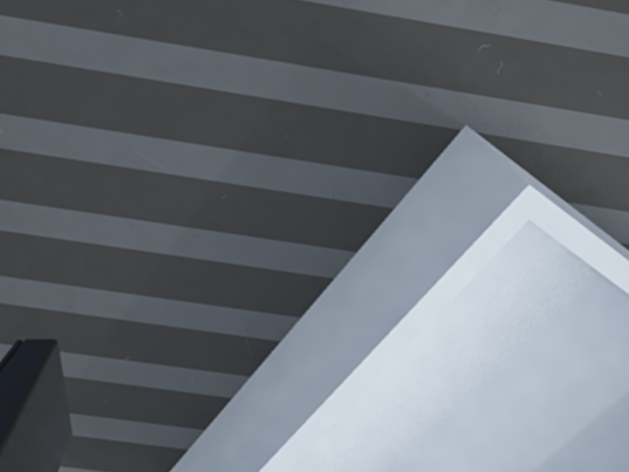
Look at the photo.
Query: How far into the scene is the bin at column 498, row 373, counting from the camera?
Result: It's 10.1 inches away.
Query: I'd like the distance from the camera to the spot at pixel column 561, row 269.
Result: Around 9.3 inches.
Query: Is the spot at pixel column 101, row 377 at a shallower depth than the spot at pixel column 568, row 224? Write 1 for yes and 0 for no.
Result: 0
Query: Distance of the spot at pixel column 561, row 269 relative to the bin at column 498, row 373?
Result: Roughly 2.1 inches.
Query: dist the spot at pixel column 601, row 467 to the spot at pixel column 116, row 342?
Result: About 9.2 inches, straight-line.
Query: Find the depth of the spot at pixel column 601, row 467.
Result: The spot at pixel column 601, row 467 sits about 11.1 inches away.
